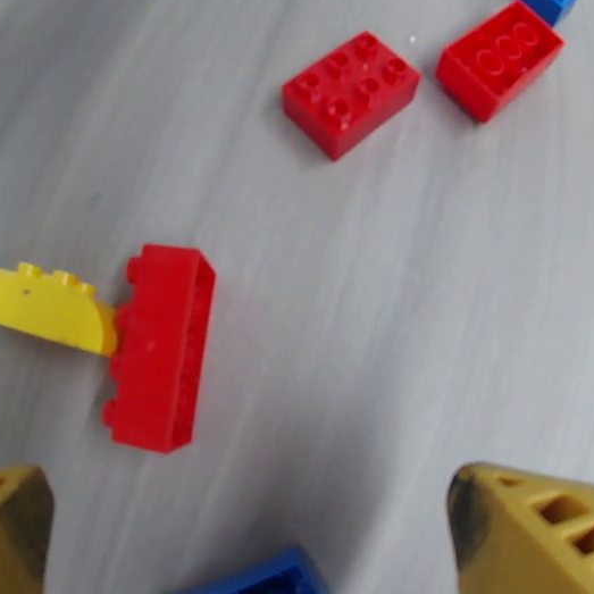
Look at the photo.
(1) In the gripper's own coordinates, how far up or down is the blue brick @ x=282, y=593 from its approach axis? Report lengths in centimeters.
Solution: down 6.9 cm
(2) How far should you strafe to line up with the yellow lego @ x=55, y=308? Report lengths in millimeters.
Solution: left 64 mm
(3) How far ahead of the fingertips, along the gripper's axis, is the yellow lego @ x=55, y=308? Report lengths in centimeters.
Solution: 6.9 cm
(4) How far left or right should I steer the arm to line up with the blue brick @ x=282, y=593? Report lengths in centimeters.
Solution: right 1.1 cm
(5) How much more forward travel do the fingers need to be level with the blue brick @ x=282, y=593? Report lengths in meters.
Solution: 0.006 m
